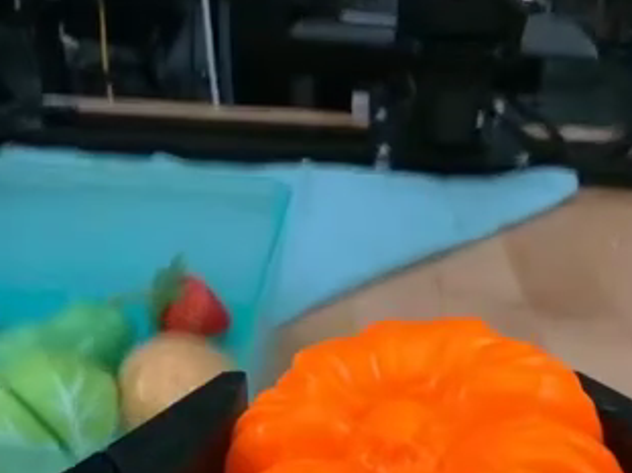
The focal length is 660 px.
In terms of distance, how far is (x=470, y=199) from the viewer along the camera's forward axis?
0.459m

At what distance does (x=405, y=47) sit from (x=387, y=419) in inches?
17.86

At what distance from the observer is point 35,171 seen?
328 mm

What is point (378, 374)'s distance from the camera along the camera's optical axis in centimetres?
8.2

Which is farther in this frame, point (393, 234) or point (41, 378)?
point (393, 234)

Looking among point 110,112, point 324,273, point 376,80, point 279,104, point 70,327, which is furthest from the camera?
point 279,104

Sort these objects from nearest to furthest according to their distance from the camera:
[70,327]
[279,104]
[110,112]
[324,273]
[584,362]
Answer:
[70,327], [584,362], [324,273], [110,112], [279,104]

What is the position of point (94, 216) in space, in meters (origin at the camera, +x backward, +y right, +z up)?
(-0.329, -0.109, 0.010)

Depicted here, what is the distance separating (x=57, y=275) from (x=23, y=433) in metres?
0.154

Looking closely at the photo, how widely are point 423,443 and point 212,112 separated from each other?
0.571 m

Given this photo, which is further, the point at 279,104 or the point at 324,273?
the point at 279,104

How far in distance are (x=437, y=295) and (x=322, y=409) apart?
28.4 cm

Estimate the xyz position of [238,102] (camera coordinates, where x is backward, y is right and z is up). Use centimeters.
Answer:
(-86.3, -9.8, 17.0)

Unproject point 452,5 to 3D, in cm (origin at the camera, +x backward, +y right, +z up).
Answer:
(-46.0, 9.4, 15.8)

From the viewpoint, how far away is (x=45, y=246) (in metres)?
0.333

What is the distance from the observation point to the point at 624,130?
20.44 inches

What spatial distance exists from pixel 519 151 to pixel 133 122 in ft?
1.053

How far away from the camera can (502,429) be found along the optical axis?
0.072 metres

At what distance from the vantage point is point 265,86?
0.847 m

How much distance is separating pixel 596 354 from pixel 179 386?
20.1 cm

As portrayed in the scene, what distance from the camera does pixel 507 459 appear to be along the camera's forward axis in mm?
68

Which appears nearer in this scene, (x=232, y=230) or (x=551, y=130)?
(x=232, y=230)

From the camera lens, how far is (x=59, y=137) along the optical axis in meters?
0.537
